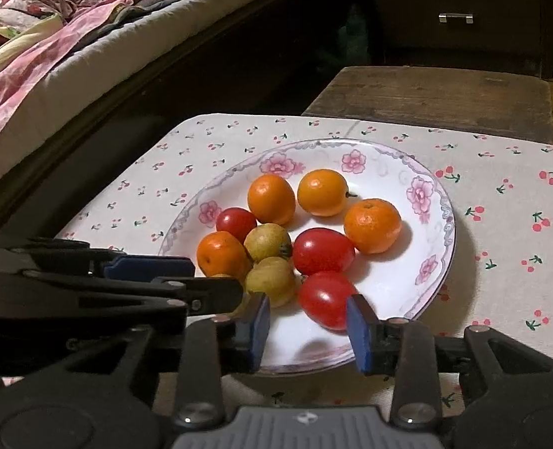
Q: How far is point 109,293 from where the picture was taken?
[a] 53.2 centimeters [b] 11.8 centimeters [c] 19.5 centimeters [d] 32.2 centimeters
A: [b] 11.8 centimeters
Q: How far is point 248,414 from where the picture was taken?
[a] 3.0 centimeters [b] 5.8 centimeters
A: [b] 5.8 centimeters
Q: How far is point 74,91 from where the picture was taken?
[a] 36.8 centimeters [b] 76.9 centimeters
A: [a] 36.8 centimeters
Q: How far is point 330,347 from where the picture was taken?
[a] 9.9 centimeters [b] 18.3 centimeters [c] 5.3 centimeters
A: [b] 18.3 centimeters
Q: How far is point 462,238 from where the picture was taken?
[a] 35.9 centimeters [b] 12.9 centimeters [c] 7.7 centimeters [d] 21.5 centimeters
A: [d] 21.5 centimeters
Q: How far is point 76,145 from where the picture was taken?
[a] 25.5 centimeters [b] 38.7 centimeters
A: [b] 38.7 centimeters
